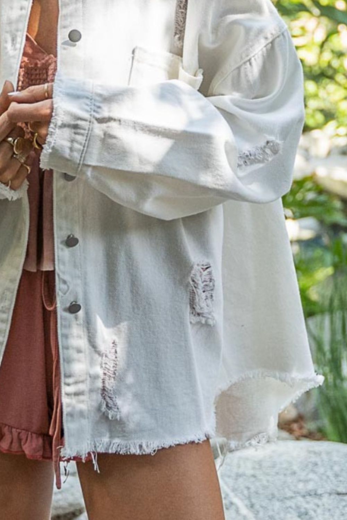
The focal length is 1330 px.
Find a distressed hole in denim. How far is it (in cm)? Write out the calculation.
Location: (110, 382)
Edges: (110, 418), (113, 339)
Apparent span = sqrt((113 - 110)^2 + (418 - 339)^2) = 79 px
True span: about 10.6 cm
Depth = focal length * true span / apparent span = 1330 * 10.6 / 79 = 178.5 cm
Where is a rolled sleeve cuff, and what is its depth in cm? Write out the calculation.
Location: (68, 124)
Edges: (61, 171), (76, 79)
Apparent span = sqrt((76 - 61)^2 + (171 - 79)^2) = 93 px
True span: about 11.8 cm
Depth = focal length * true span / apparent span = 1330 * 11.8 / 93 = 168.8 cm
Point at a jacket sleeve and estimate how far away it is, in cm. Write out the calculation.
Location: (183, 135)
Edges: (42, 155), (302, 118)
Apparent span = sqrt((302 - 42)^2 + (155 - 118)^2) = 263 px
True span: about 34.4 cm
Depth = focal length * true span / apparent span = 1330 * 34.4 / 263 = 174.0 cm
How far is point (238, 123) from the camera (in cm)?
182.2
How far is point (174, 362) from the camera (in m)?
1.78
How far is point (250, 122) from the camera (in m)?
1.81
